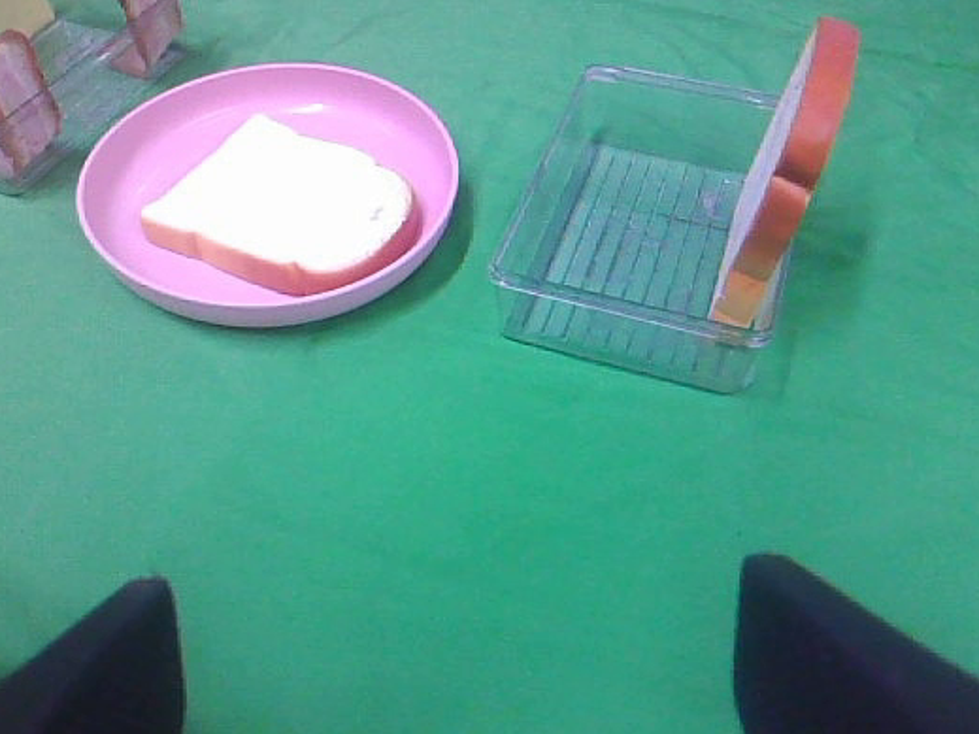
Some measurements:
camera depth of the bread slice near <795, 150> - 39.1 cm.
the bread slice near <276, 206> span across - 12.7 cm.
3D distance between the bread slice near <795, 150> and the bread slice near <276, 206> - 25.3 cm.
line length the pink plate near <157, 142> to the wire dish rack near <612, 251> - 26.9 cm.
